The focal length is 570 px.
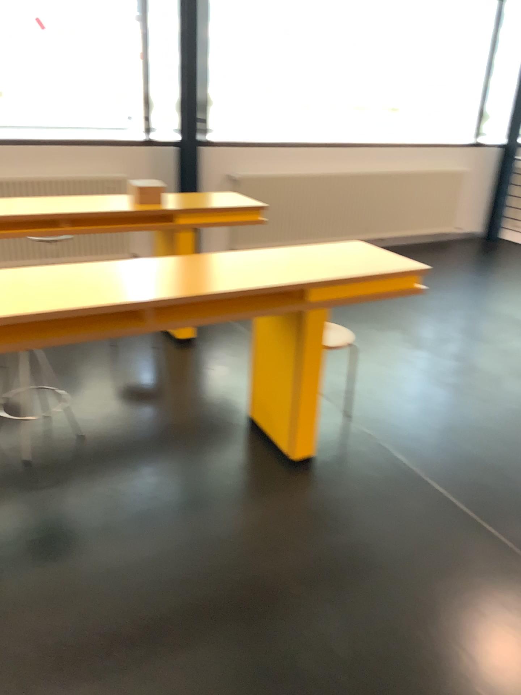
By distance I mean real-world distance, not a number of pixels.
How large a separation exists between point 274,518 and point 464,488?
886mm

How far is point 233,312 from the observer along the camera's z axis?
213 cm

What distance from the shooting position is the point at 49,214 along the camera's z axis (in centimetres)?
324

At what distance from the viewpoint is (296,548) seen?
2.14 meters

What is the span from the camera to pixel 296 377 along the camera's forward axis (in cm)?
257

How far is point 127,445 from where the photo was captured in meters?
2.70

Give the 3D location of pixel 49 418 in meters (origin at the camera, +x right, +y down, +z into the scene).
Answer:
(-1.05, 0.39, 2.85)

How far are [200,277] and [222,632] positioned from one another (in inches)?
48.7

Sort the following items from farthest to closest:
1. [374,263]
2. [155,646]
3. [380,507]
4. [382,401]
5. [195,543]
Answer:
[382,401] → [374,263] → [380,507] → [195,543] → [155,646]

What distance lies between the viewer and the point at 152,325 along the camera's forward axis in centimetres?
199

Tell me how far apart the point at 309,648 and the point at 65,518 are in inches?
41.2

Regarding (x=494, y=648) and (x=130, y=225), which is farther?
(x=130, y=225)

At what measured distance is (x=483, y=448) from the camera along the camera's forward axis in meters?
2.86

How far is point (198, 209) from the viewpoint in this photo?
3.62 m

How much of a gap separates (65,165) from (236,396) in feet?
9.17

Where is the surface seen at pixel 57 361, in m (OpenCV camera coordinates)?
(-1.20, 0.13, 3.40)

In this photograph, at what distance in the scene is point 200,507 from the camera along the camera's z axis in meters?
2.32

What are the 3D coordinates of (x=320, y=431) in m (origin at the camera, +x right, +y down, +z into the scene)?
(0.29, 0.44, 2.78)

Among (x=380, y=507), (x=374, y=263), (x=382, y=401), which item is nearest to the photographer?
(x=380, y=507)

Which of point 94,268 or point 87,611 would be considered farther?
point 94,268

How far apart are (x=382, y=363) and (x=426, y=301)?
1.39 metres

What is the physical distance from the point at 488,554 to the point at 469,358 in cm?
192
